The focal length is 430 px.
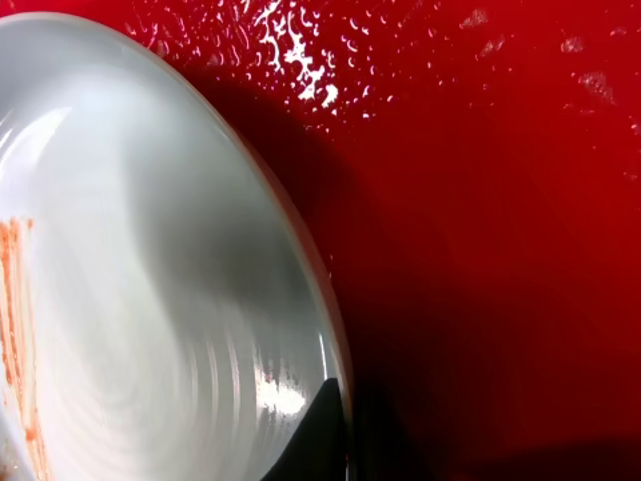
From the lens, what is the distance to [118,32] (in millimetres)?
117

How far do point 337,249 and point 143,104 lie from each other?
6.6 cm

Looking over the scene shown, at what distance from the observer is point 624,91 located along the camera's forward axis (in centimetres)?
6.6

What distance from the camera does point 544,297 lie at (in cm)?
7.5

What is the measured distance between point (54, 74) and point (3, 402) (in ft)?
0.410

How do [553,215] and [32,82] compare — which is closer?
[553,215]

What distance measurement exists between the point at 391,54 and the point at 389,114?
0.012 m

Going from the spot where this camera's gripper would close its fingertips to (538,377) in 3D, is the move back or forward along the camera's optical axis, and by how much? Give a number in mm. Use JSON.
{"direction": "back", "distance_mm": 18}

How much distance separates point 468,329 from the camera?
0.271 ft

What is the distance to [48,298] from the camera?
14.9cm

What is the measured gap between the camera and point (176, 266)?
0.118 metres

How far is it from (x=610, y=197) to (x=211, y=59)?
9.1 centimetres

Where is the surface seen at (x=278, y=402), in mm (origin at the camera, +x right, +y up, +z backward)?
(-10, -39, -105)

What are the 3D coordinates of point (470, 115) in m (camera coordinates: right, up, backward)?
(0.028, 0.023, -0.078)

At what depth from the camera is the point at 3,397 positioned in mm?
171

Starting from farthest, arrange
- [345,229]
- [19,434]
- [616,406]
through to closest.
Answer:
[19,434], [345,229], [616,406]

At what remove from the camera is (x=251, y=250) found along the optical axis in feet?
0.343

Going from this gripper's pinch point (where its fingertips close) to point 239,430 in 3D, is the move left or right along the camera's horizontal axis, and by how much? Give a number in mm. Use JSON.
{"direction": "left", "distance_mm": 28}

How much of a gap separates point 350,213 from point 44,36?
0.102 m

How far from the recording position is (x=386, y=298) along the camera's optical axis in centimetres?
9.0

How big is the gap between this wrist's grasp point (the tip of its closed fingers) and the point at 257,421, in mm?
29

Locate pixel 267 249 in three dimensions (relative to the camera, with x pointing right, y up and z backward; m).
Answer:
(-0.012, -0.002, -0.102)

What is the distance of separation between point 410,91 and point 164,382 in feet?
0.331

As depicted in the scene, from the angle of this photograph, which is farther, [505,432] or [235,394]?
[235,394]

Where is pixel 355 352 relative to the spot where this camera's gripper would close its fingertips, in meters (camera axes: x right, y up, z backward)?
(0.001, 0.010, 0.000)

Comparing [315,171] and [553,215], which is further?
[315,171]

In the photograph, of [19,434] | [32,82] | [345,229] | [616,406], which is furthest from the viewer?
[19,434]
